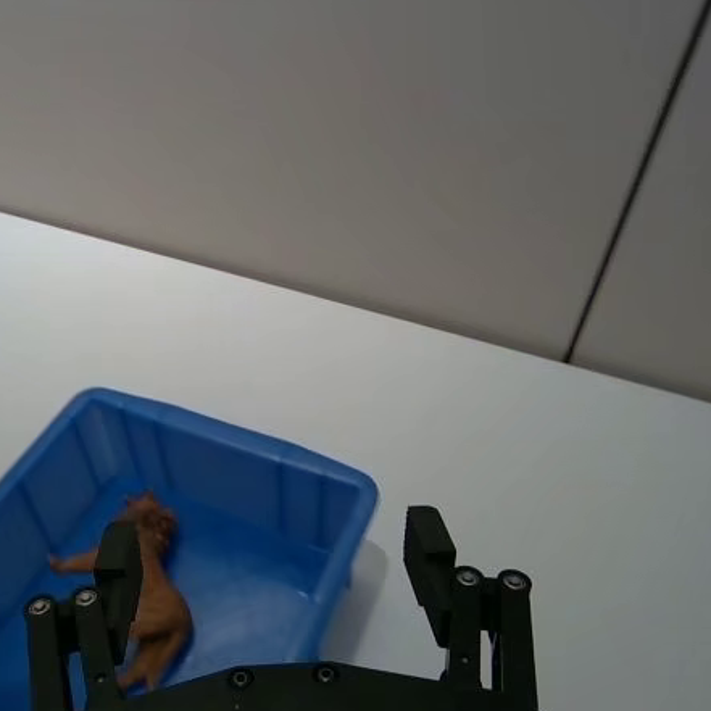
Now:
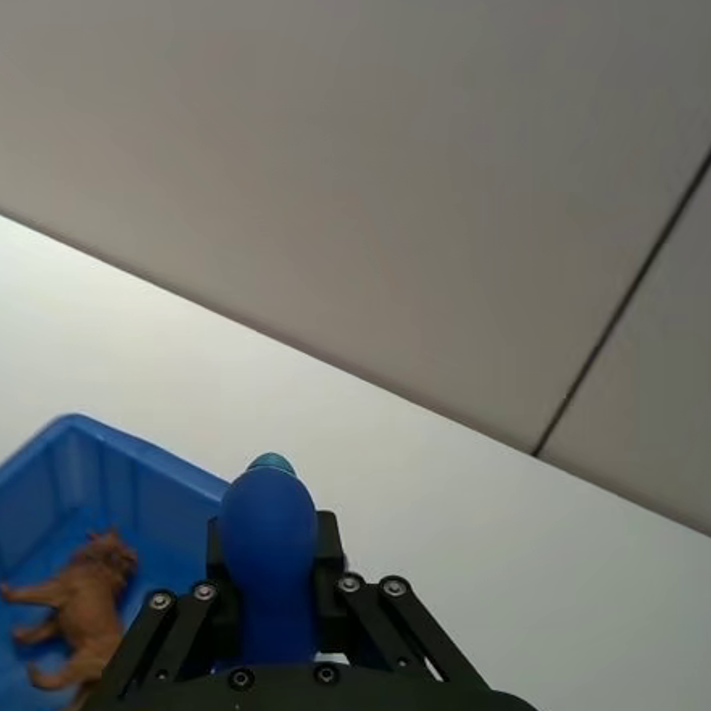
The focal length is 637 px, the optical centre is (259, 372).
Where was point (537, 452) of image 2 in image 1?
[568, 358]
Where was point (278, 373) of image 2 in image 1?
[293, 320]
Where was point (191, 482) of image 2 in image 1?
[214, 435]
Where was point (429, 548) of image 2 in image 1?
[466, 469]
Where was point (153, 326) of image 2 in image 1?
[165, 295]
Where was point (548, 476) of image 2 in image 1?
[580, 380]
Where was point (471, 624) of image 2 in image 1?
[516, 536]
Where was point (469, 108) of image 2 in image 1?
[443, 13]
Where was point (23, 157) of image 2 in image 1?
[13, 151]
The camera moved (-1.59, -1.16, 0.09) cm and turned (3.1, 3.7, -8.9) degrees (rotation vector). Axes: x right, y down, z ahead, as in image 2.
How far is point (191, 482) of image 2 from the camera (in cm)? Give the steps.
Match in image 1: (214, 435)
Lens distortion: small
With the camera's turn undone = (214, 435) rotated by (-3.1, -3.7, 8.9) degrees = (160, 459)
Shift in x = 160 - 191 = -31 px
Pixels from centre = 160 - 259 = -99 px
Depth = (focal length · move right - pixels from centre · move ahead) / shift = (637 · (-1.59) - (-99) · 0.09) / (-31) = (-1012.83 - (-8.91)) / (-31) = -1003.92 / (-31) = 32.4 cm
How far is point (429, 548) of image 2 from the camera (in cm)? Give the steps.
Match in image 1: (466, 469)
Lens distortion: small
With the camera's turn undone = (466, 469) rotated by (-3.1, -3.7, 8.9) degrees = (404, 530)
Shift in x = 404 - 429 = -25 px
Pixels from centre = 404 - 259 = 145 px
Depth = (focal length · move right - pixels from centre · move ahead) / shift = (637 · (-1.59) - 145 · 0.09) / (-25) = (-1012.83 - 13.05) / (-25) = -1025.88 / (-25) = 41.0 cm
